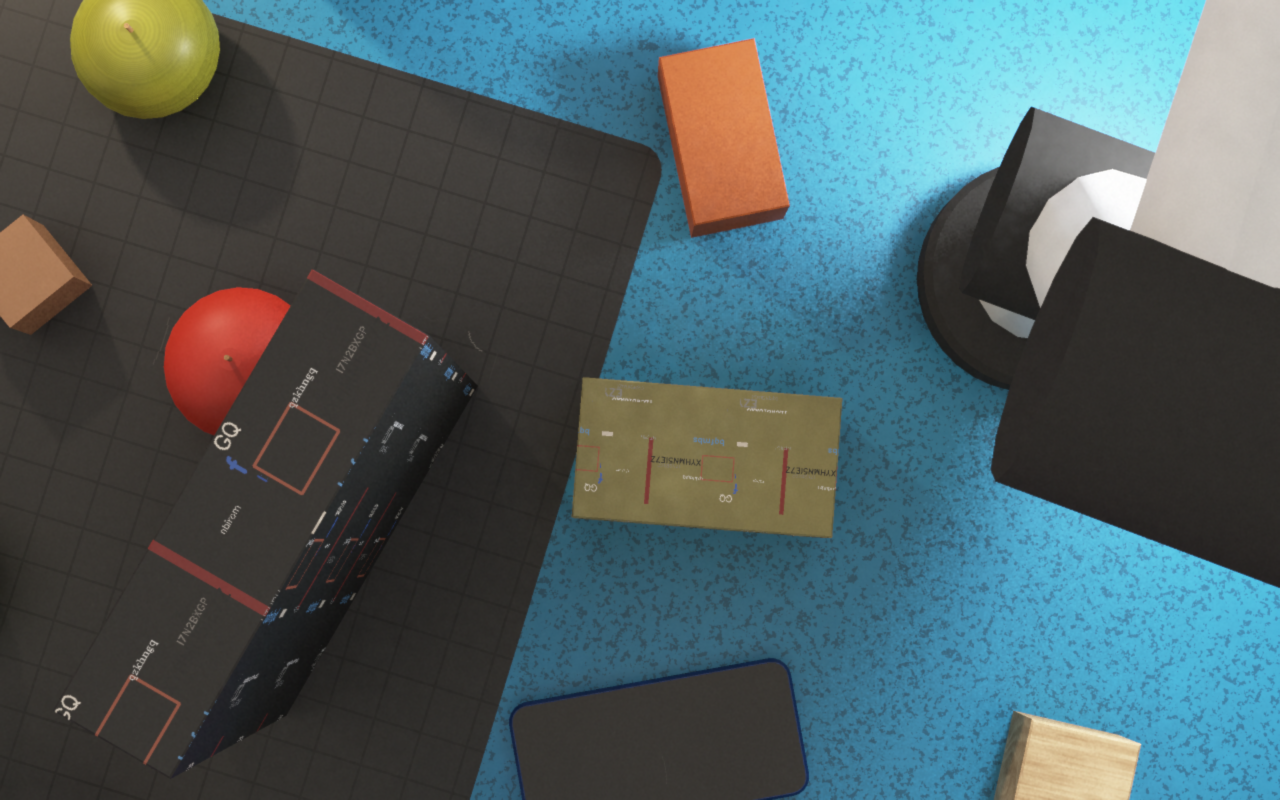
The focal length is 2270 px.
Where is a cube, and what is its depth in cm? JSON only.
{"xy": [35, 276], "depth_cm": 113.4}
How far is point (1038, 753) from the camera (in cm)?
111.0
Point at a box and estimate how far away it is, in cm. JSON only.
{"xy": [707, 458], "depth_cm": 109.0}
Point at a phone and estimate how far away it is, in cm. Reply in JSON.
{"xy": [666, 739], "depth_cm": 115.5}
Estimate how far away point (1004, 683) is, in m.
1.17
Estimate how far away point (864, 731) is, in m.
1.17
